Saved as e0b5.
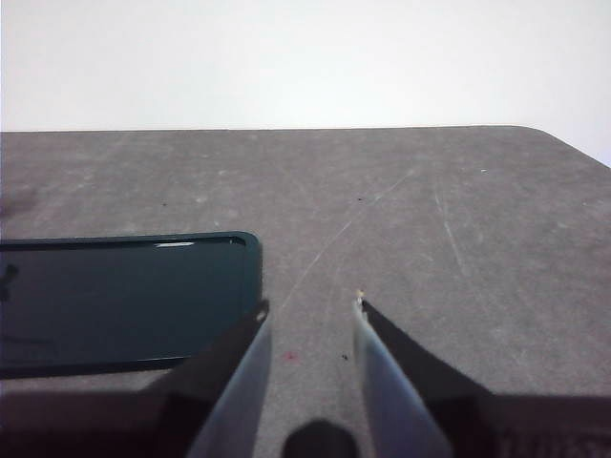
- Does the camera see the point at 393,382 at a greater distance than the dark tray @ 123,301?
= No.
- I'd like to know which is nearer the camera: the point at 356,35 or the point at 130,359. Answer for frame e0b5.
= point at 130,359
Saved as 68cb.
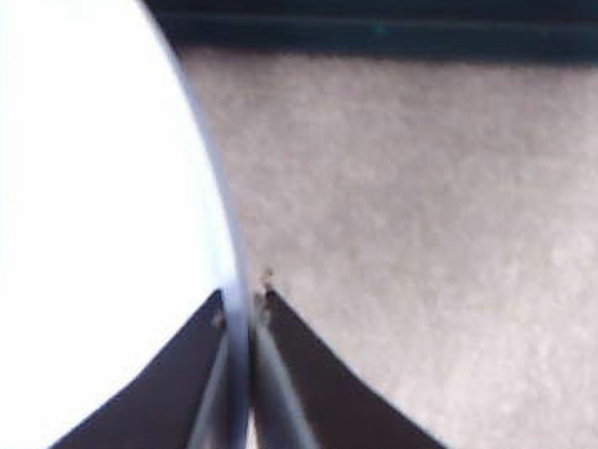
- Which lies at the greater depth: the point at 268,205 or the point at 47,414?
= point at 268,205
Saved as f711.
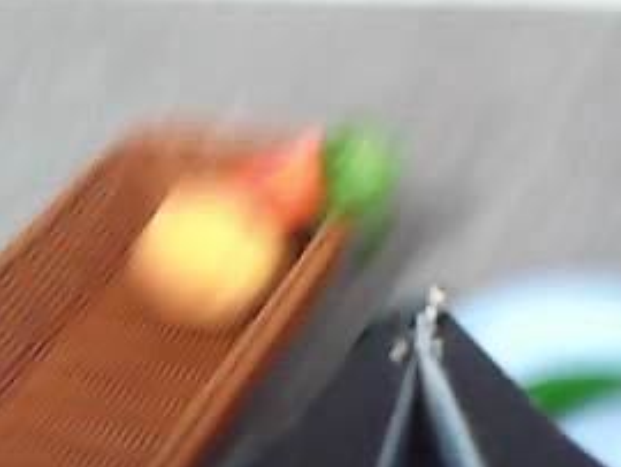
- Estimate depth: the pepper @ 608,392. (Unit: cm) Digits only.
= 50.0
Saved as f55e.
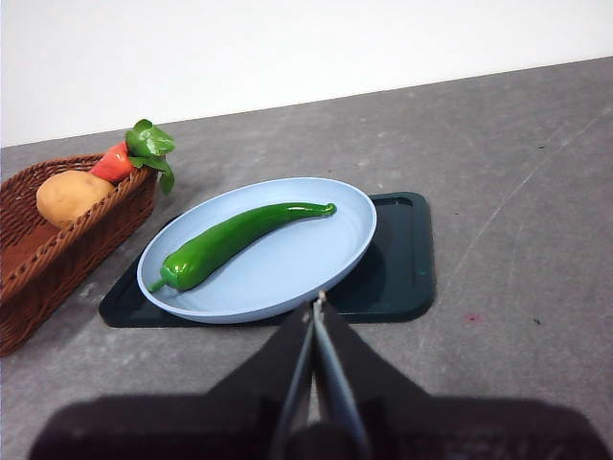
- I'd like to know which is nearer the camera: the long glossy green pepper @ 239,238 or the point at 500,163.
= long glossy green pepper @ 239,238
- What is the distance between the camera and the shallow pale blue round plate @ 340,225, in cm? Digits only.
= 39.2
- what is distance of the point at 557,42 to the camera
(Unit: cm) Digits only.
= 62.8
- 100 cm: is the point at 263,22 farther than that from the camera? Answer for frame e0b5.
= No.
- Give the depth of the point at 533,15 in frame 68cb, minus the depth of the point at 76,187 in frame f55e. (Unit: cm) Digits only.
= -20.2
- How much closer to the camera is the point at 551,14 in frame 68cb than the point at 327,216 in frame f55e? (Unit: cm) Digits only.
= 18.4
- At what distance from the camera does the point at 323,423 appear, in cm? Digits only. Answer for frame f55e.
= 9.4
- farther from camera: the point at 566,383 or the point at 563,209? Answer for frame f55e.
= point at 563,209
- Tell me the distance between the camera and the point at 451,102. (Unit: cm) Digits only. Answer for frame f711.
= 72.6
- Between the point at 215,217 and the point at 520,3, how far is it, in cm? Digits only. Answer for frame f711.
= 36.2
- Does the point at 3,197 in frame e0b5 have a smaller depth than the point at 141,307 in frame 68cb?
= No.
